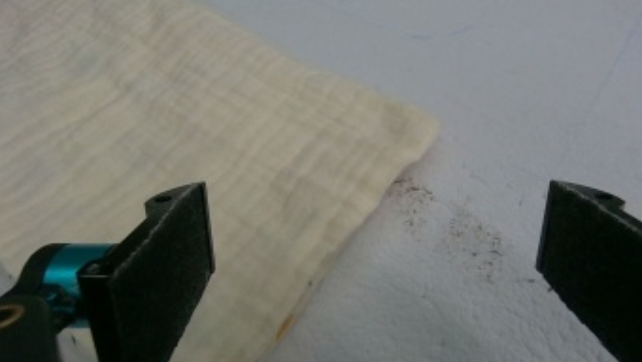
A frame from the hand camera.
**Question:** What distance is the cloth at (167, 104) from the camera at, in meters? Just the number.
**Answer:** 0.194

